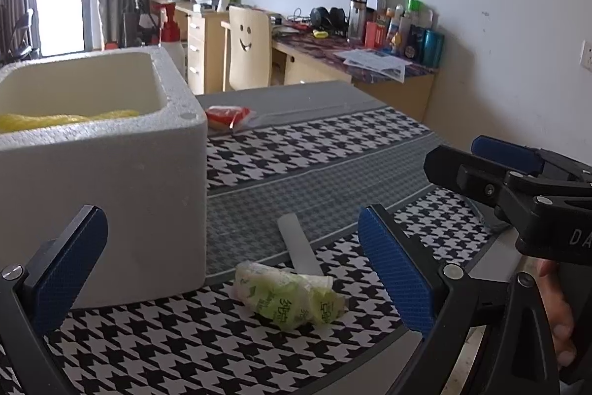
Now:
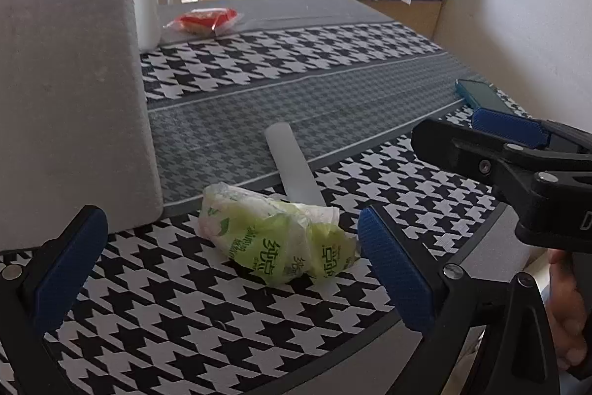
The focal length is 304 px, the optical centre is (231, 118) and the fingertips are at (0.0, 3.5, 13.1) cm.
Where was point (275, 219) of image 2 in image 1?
[288, 286]
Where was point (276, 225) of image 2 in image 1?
[288, 289]
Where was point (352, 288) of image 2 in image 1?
[343, 331]
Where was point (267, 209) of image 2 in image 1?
[282, 279]
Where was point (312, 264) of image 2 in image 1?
[313, 314]
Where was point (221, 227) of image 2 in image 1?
[250, 292]
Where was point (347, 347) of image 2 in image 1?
[341, 371]
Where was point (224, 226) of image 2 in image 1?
[252, 291]
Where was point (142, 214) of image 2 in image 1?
[191, 283]
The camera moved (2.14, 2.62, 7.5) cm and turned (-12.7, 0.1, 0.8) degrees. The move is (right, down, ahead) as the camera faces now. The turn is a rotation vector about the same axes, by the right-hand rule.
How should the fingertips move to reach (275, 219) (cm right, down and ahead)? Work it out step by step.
Match in image 1: (288, 286)
Lens distortion: too large to triangulate
Depth ~ 15.0 cm
Right of the camera ~ 2.3 cm
Down from the camera ~ 5.2 cm
Offset = (right, down, depth) - fingertips = (2.3, 5.2, 15.0) - (0.0, 3.5, 13.1) = (2.3, 1.7, 1.9) cm
If I closed now, would that point be between the fingertips? no
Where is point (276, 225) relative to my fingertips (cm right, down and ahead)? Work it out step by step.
Match in image 1: (288, 289)
Lens distortion: too large to triangulate
Depth ~ 14.8 cm
Right of the camera ~ 2.3 cm
Down from the camera ~ 5.4 cm
Offset = (right, down, depth) - fingertips = (2.3, 5.4, 14.8) - (0.0, 3.5, 13.1) = (2.3, 1.9, 1.7) cm
If I closed now, would that point be between the fingertips? no
